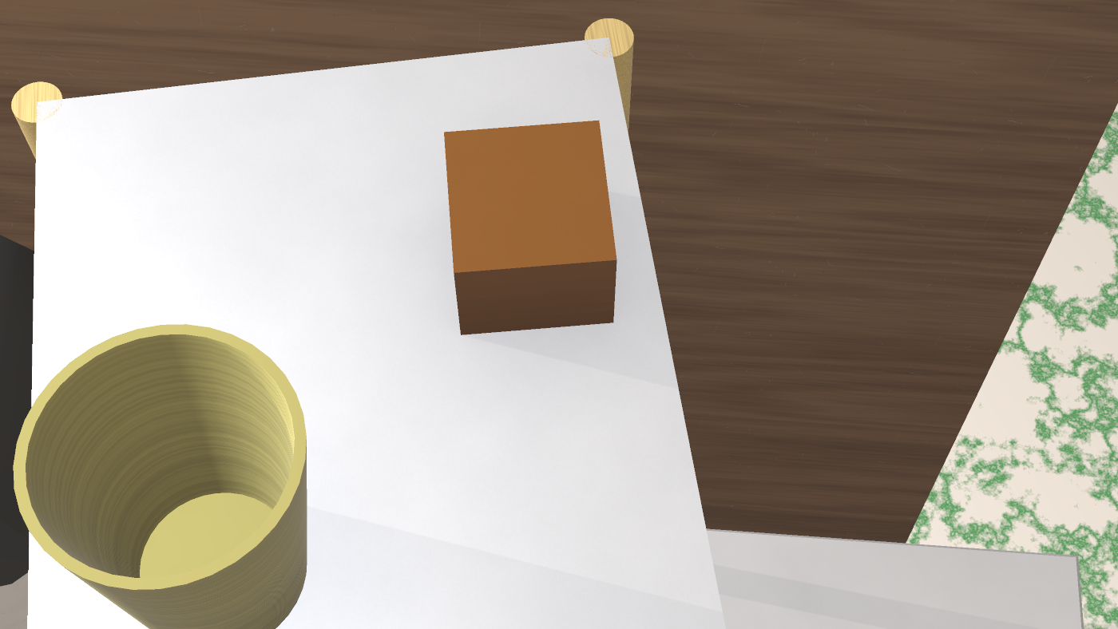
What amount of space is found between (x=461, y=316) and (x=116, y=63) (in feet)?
2.091

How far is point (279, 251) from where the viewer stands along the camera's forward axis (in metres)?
0.539

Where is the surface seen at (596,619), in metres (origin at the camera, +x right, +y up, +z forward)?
(0.011, -0.088, 0.477)

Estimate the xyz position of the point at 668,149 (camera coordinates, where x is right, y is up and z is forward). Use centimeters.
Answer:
(7.3, 11.0, 110.9)

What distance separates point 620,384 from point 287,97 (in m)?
0.157

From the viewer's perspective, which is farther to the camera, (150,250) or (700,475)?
(700,475)

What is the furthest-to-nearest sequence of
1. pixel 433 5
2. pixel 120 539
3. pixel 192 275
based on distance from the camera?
pixel 433 5
pixel 192 275
pixel 120 539

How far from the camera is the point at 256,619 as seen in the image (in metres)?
0.454

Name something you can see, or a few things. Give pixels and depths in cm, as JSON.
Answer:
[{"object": "block", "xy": [530, 227], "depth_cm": 49.8}]

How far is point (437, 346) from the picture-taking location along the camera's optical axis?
521 millimetres

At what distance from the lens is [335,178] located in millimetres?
553

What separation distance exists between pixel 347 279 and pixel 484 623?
12.4cm

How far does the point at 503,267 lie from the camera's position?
1.610ft

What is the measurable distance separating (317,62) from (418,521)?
2.022ft

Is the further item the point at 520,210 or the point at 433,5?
the point at 433,5

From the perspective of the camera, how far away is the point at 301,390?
1.686ft

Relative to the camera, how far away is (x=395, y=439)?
19.90 inches

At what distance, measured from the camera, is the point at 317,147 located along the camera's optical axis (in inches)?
22.01
